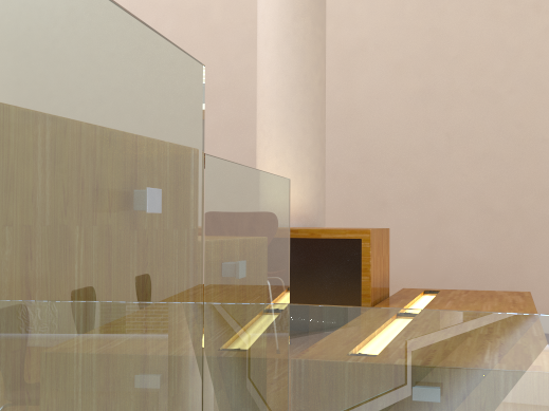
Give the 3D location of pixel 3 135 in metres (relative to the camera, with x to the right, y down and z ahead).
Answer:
(-0.27, -0.07, 0.92)

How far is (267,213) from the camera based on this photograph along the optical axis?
245 cm

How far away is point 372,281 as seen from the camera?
4756mm

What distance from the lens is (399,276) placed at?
23.6 feet

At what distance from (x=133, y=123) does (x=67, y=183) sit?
271 millimetres

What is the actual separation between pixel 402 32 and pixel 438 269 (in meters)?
1.83

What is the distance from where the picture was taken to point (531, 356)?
260 centimetres

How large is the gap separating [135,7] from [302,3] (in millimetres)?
2515

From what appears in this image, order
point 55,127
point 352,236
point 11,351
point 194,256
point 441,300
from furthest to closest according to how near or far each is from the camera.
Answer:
point 441,300 > point 352,236 > point 194,256 > point 55,127 > point 11,351

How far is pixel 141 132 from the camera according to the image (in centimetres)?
137

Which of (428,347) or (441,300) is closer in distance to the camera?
(428,347)

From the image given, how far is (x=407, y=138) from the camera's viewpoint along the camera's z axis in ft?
23.6

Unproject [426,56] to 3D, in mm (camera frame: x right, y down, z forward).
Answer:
(1151, -1132, 7176)

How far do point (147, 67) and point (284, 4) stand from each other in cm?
436

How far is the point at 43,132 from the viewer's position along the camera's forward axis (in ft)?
3.34

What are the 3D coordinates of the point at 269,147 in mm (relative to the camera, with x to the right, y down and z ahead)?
(-34, -352, 5673)

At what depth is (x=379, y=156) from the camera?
7.25 metres

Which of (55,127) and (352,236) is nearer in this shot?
(55,127)

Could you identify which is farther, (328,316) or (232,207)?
(328,316)

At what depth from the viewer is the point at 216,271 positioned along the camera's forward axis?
1.87 meters

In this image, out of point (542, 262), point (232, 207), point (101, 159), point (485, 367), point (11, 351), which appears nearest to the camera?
point (11, 351)

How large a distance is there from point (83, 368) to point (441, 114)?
6246 mm

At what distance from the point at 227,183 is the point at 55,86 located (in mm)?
943
